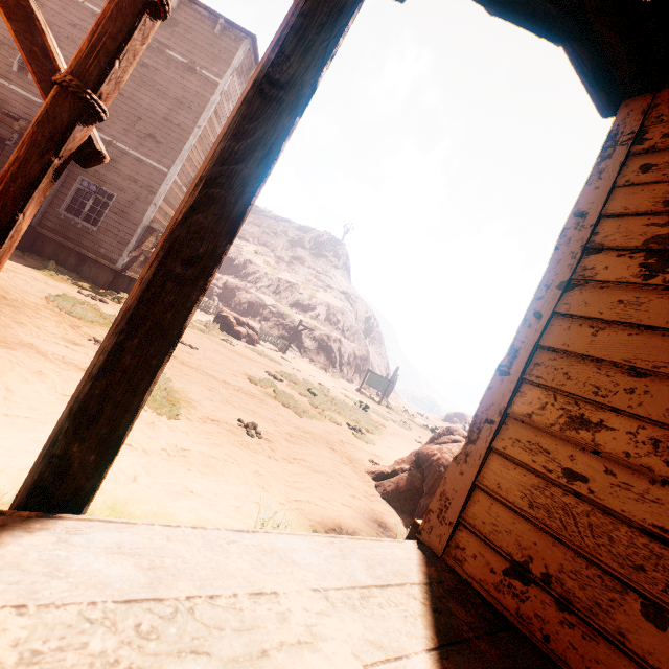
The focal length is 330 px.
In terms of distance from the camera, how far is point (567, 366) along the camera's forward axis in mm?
1767

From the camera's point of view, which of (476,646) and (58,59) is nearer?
(476,646)

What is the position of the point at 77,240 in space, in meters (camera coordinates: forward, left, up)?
(12.04, 9.24, 3.37)

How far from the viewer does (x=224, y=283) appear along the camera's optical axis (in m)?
31.4

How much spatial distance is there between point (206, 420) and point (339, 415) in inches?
289

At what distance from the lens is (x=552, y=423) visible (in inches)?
66.9

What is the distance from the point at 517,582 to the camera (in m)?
1.55

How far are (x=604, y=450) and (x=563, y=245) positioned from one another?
119cm

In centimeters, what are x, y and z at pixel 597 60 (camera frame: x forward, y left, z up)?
(191, -150, 156)

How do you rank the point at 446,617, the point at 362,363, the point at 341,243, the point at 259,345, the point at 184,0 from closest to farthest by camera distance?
the point at 446,617 < the point at 184,0 < the point at 259,345 < the point at 362,363 < the point at 341,243

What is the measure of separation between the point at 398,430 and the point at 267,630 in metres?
15.8

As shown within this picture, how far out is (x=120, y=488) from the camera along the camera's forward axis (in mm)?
2684

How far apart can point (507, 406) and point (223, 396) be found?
5937 mm

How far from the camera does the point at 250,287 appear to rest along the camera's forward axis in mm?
35438

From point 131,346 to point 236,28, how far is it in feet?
55.3

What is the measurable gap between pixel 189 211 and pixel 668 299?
2092 millimetres

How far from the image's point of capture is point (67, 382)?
404 centimetres

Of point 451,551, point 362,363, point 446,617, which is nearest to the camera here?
point 446,617

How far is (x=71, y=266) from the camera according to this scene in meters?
12.1

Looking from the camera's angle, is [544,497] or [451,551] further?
[451,551]

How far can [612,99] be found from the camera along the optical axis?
2.12 m

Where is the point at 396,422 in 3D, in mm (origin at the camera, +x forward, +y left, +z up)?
(18000, -3347, -4753)

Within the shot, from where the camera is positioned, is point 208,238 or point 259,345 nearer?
point 208,238
